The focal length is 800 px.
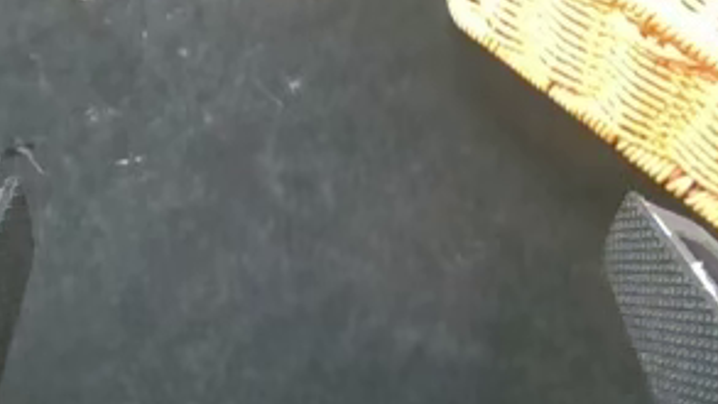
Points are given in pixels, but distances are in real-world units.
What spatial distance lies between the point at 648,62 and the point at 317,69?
125mm

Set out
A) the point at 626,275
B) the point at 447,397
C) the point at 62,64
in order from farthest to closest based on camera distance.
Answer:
the point at 62,64 → the point at 447,397 → the point at 626,275

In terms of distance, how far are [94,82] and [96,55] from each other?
0.048 feet

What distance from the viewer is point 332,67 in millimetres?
330

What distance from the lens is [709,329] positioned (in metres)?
0.11

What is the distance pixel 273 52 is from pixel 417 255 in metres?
0.11

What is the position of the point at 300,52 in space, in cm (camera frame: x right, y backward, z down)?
(-2.5, -33.5, -6.2)

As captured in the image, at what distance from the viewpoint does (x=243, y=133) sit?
0.32 meters

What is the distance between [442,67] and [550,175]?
63mm

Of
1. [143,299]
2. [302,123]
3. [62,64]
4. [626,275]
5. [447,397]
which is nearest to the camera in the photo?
[626,275]

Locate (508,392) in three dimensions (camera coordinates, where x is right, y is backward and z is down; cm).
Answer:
(4.7, -25.7, 6.1)

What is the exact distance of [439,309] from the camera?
0.895 feet

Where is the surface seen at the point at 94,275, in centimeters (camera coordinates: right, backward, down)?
(-9.9, -28.7, 2.7)

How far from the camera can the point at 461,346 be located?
266 millimetres

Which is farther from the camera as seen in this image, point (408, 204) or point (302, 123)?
point (302, 123)

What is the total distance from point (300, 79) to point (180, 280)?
98mm

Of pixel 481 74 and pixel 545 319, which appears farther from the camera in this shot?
pixel 481 74

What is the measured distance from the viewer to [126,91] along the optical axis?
12.99 inches

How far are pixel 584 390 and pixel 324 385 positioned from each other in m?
0.08

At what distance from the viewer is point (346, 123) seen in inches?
12.39

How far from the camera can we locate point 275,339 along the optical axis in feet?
0.89

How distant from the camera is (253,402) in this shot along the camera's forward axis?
0.26 meters

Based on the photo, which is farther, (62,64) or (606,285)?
(62,64)
